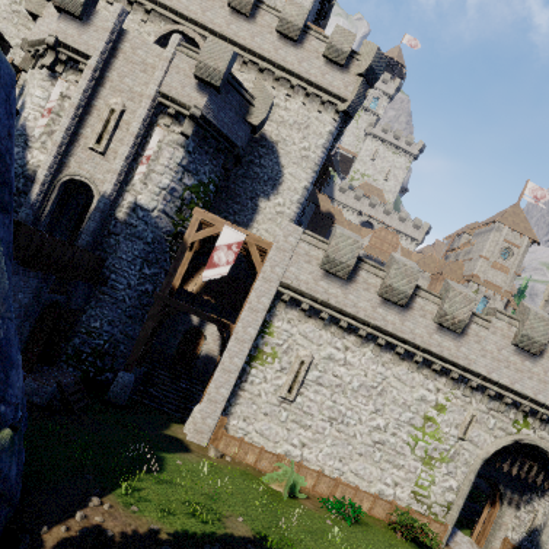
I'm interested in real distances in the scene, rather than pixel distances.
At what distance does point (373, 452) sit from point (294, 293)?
8532mm

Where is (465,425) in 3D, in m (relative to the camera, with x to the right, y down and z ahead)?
(9.30, 7.44, 21.80)

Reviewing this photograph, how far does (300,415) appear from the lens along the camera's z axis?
21.3 m

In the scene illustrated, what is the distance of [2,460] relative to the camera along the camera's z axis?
341 inches

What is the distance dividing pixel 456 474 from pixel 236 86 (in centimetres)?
2208

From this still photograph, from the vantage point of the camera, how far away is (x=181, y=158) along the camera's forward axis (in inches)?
948

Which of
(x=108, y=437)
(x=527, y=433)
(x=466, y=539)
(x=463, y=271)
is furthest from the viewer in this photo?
(x=463, y=271)

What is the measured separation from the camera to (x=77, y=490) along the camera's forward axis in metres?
11.9

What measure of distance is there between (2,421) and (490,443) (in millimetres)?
21385

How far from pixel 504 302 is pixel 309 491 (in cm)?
5405

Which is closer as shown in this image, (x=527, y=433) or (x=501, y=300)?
(x=527, y=433)

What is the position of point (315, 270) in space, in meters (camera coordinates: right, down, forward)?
(1.87, -0.08, 21.43)

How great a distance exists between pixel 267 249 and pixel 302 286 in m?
2.56

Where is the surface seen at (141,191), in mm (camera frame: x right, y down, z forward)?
(-6458, -3889, 23553)

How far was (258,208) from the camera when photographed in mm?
28091

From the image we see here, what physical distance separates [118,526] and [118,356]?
1368 cm

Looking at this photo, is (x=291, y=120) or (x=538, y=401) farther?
(x=291, y=120)

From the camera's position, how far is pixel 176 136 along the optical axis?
2396 cm

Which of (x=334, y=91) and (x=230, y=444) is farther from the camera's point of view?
(x=334, y=91)

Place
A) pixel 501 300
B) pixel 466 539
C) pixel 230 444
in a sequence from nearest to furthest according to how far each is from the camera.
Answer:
pixel 230 444 → pixel 466 539 → pixel 501 300

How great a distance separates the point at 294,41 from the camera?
28650mm

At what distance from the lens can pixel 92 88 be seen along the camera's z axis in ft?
76.8

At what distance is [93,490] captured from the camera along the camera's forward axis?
12.1 meters
